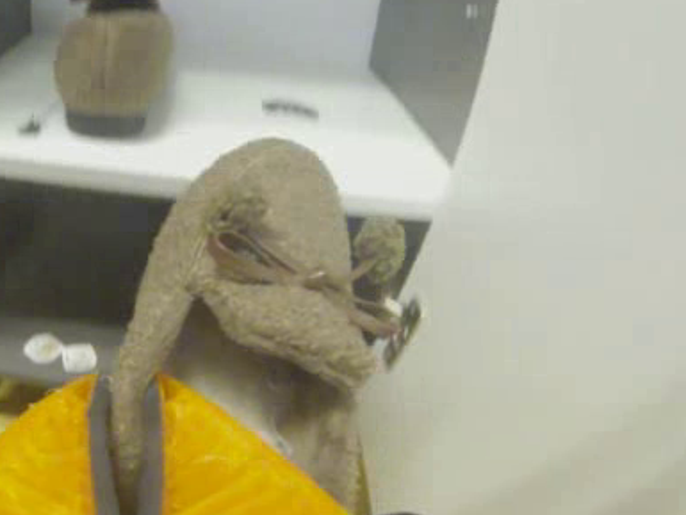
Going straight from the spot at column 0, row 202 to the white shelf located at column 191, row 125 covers 0.23 metres.
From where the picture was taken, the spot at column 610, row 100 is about 0.21 metres away.
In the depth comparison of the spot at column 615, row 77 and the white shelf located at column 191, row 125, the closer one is the spot at column 615, row 77.
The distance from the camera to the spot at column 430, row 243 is 0.36 metres.
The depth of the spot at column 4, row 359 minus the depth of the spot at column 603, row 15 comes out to 0.18 metres.
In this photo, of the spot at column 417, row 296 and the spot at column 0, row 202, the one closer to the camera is the spot at column 417, row 296.
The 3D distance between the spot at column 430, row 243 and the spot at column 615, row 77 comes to 0.18 metres.
